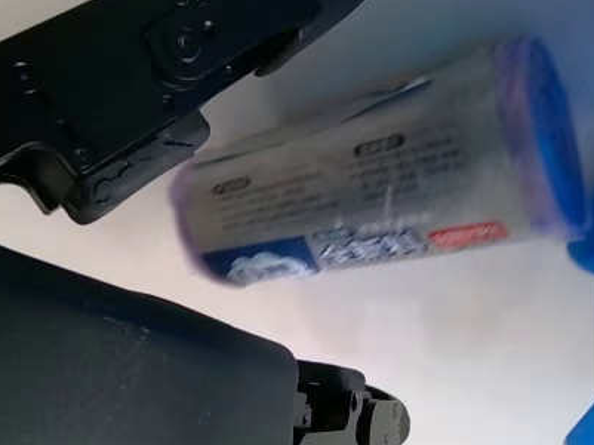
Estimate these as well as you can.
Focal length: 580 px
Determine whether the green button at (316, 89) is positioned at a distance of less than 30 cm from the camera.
green button not found
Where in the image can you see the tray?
not visible
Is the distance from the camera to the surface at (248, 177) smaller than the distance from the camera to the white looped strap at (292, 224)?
not in view
